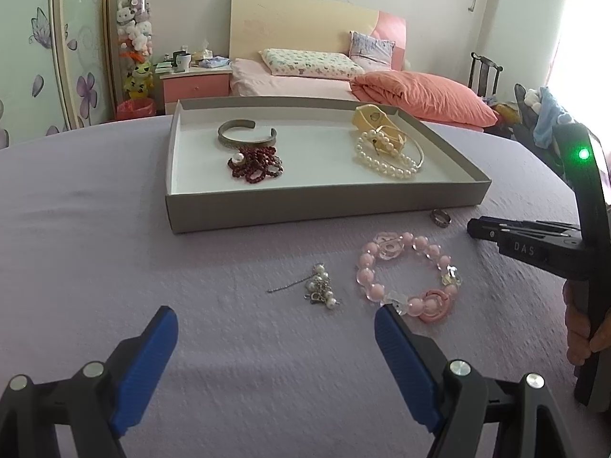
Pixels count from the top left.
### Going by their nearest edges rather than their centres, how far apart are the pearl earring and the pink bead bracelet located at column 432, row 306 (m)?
0.019

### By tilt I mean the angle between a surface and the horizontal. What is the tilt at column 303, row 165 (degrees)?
1

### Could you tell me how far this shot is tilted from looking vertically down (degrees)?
48

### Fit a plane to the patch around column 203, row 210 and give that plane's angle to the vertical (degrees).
1

